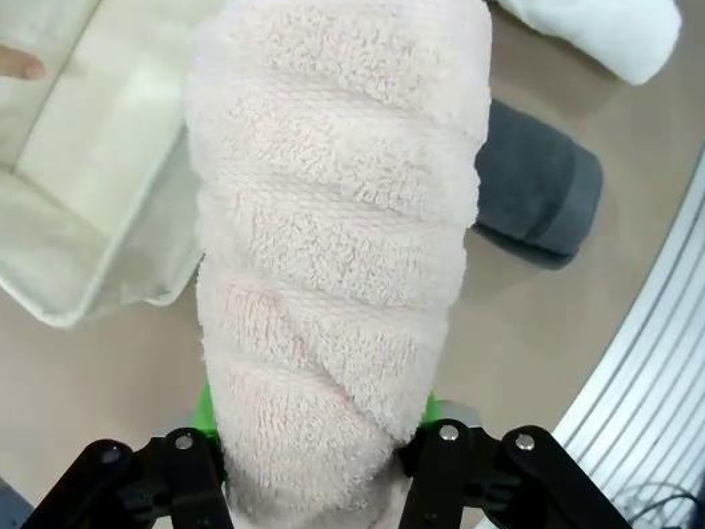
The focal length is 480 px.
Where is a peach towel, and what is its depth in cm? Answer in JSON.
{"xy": [337, 223], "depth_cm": 8.5}
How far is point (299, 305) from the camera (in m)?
0.09
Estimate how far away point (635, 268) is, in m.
0.32
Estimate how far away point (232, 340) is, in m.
0.10
